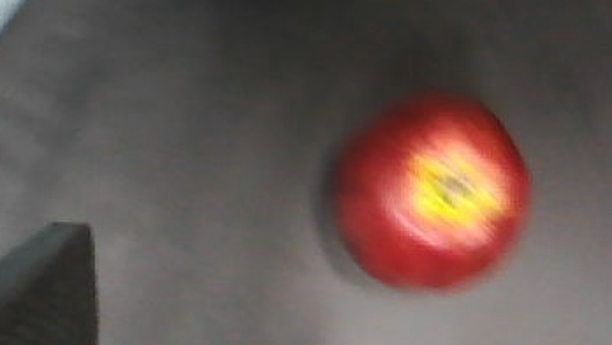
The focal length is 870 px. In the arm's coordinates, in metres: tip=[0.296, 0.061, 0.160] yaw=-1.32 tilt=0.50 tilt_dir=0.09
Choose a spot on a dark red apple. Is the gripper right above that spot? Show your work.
Dark red apple: at (429, 180)
Where the gripper would land: (318, 211)
Offset right in the image ≈ 0.036 m
Offset up in the image ≈ 0.015 m
Image right, in the arm's axes = (cos(yaw), sin(yaw)) = (cos(-1.32), sin(-1.32)) = (0.248, -0.969)
Image up, in the arm's axes = (-sin(yaw), cos(yaw)) = (0.969, 0.248)
Move = offset right × image right + offset up × image up = 0.036 × (0.248, -0.969) + 0.015 × (0.969, 0.248) = (0.023, -0.031) m
Goal = tip + move = (0.296, 0.061) + (0.023, -0.031) = (0.319, 0.030) m
Length of the move = √(0.023² + (-0.031)²) = 0.039 m
Lined up (within 0.02 m)? 0.039 ≥ 0.02, so no
